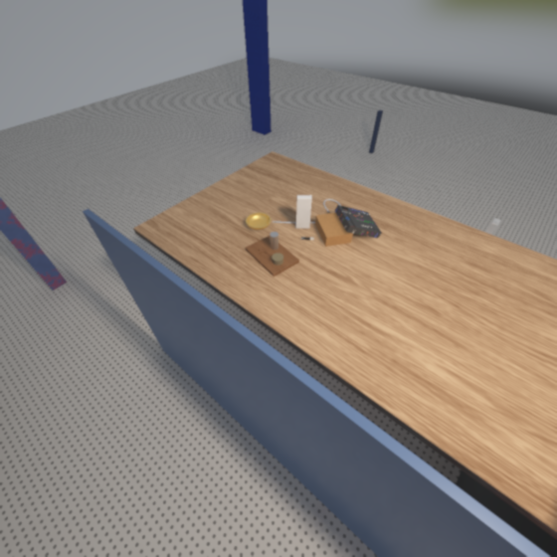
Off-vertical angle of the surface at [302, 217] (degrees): 0
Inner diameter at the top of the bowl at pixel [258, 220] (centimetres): 8.4
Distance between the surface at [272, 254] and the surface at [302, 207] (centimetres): 20.1
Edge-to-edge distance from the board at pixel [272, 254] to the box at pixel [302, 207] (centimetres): 10.5
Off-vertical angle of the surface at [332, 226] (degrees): 90
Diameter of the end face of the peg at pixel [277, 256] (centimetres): 3.8
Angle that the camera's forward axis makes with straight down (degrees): 42
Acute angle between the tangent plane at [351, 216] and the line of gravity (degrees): 69
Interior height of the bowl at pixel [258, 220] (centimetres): 1.8
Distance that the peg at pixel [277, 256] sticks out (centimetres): 1.9
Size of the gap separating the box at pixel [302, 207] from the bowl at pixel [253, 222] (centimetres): 9.4
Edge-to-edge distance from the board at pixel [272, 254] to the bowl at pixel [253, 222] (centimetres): 3.8
